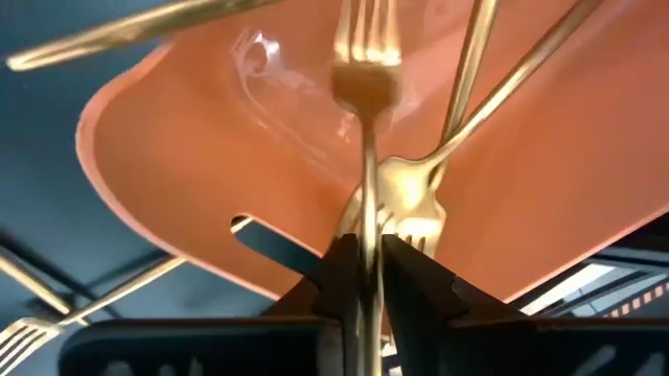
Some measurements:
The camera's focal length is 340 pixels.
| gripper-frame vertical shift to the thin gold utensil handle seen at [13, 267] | 5 centimeters down |
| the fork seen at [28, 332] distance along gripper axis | 9 centimeters |
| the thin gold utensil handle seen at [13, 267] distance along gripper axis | 7 centimeters |
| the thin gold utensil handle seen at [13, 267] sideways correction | 20 centimeters to the left |
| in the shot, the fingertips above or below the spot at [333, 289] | Above |
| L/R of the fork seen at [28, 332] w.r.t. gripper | Left |
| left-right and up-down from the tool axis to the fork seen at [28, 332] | 22 centimeters to the left, then 11 centimeters down |
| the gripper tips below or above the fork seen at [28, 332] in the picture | Above |
